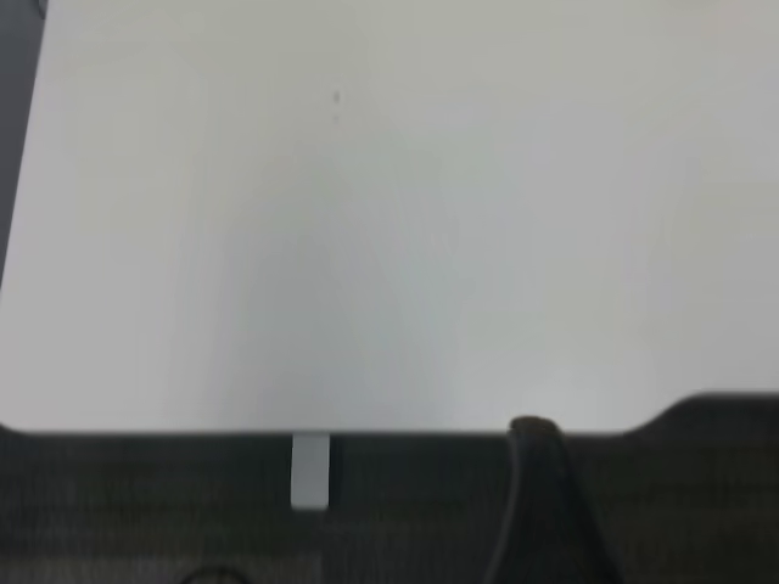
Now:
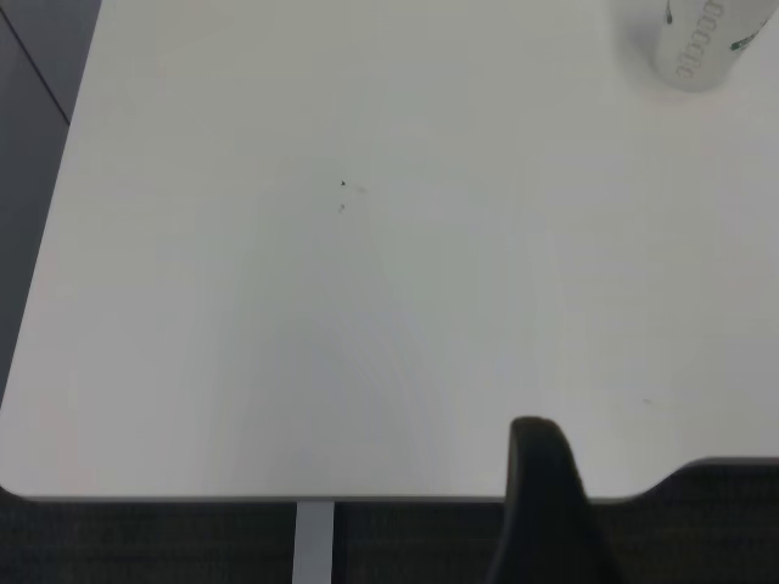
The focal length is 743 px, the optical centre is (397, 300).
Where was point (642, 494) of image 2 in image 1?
[634, 430]
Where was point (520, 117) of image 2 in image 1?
[525, 32]
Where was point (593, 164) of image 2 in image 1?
[601, 86]
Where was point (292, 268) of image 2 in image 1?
[285, 196]
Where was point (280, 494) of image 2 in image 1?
[277, 427]
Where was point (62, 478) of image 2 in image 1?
[58, 410]
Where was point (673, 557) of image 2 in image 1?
[656, 463]
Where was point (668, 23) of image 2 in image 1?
out of view
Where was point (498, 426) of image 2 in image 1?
[494, 361]
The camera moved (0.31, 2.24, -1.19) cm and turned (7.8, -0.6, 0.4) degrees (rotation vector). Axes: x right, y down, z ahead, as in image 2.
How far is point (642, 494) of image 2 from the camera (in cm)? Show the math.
Match in image 1: (634, 430)
Lens distortion: small
Corrected for the turn = (634, 430) rotated by (-7.8, 0.6, -0.4) degrees = (652, 536)
Disparity in y = 536 - 494 = 42 px
Pixels from centre = 536 - 300 = 236 px
Depth = (focal length * move down - pixels from centre * move ahead) / disparity = (743 * 2.24 - 236 * (-1.19)) / 42 = (1664.32 - (-280.84)) / 42 = 1945.16 / 42 = 46.3 cm
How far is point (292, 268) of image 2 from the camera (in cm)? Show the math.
Match in image 1: (285, 196)
Lens distortion: small
Corrected for the turn = (285, 196) rotated by (-7.8, 0.6, -0.4) degrees = (294, 299)
Disparity in y = 299 - 268 = 31 px
Pixels from centre = 299 - 300 = -1 px
Depth = (focal length * move down - pixels from centre * move ahead) / disparity = (743 * 2.24 - (-1) * (-1.19)) / 31 = (1664.32 - 1.19) / 31 = 1663.13 / 31 = 53.6 cm
